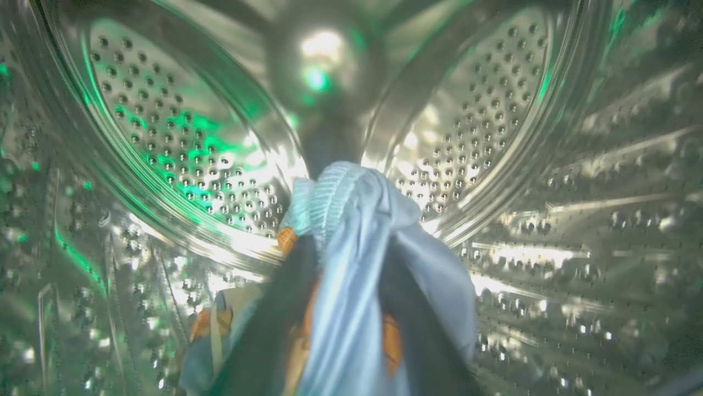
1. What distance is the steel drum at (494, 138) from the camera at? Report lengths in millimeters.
305 mm
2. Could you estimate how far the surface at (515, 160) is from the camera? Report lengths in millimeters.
313 mm
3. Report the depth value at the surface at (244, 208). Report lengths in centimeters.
33.1 cm
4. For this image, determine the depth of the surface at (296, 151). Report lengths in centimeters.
28.5 cm
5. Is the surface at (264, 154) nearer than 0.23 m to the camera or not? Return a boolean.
false
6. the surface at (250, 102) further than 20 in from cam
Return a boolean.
false
